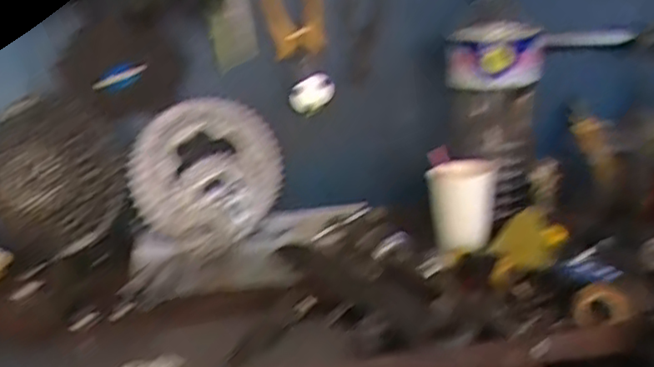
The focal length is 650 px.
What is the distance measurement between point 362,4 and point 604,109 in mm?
394

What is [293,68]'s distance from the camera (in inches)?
32.14

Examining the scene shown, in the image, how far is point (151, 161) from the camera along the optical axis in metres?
0.778

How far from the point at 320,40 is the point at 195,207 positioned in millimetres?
263

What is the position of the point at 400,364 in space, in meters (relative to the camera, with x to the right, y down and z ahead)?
(0.055, 0.134, 0.484)

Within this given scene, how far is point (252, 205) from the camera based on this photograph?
81.8cm

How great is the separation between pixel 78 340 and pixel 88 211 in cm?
21.1

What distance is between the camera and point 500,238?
798 mm

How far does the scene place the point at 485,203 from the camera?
0.772 metres

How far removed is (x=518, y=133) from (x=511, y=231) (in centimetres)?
12.7

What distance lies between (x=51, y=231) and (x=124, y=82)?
19.9 centimetres

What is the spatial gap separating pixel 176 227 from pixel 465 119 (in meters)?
0.373

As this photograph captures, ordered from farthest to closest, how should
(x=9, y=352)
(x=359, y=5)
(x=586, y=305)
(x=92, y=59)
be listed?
(x=359, y=5) > (x=92, y=59) > (x=9, y=352) > (x=586, y=305)

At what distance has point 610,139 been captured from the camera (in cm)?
82.9

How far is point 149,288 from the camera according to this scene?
65.4cm

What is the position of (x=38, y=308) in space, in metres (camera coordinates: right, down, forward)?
(-0.278, 0.120, 0.629)

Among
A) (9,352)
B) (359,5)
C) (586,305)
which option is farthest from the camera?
(359,5)

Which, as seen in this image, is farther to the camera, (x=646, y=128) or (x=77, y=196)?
(x=646, y=128)

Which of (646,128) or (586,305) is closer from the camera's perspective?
(586,305)

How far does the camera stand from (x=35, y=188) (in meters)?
0.756

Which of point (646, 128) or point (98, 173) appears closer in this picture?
point (98, 173)

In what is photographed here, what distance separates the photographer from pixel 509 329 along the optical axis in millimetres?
516

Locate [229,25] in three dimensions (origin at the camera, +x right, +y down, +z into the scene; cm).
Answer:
(-11.6, -18.9, 78.0)
